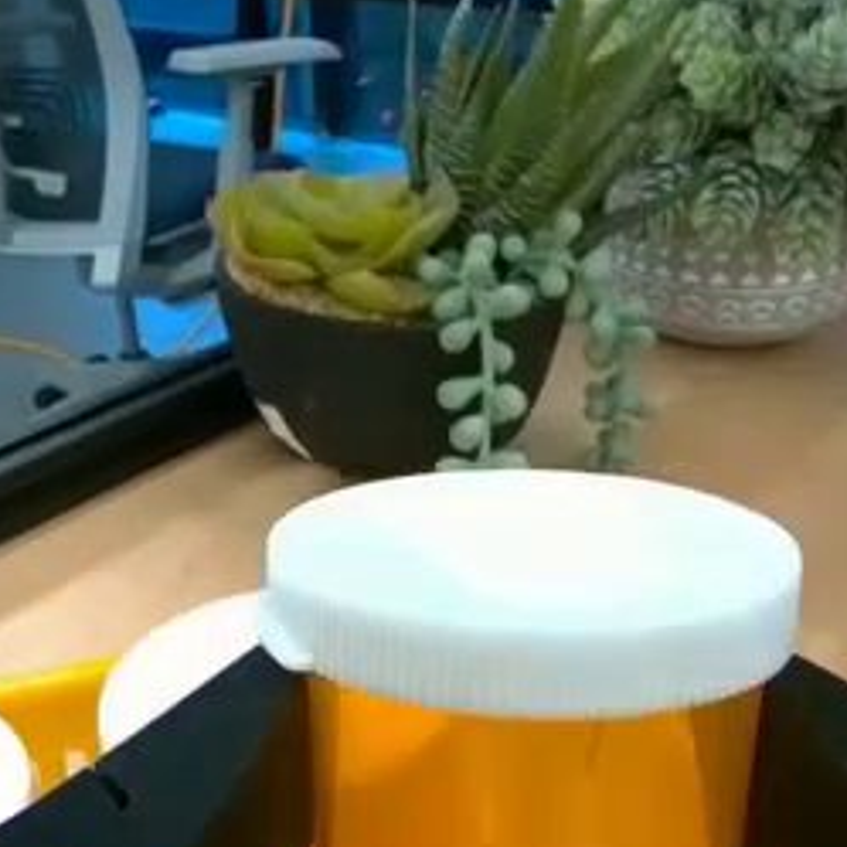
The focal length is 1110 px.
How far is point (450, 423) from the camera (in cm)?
28.5
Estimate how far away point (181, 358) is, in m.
0.345
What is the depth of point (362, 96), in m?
3.649
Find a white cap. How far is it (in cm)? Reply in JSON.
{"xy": [484, 593], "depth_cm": 7.9}
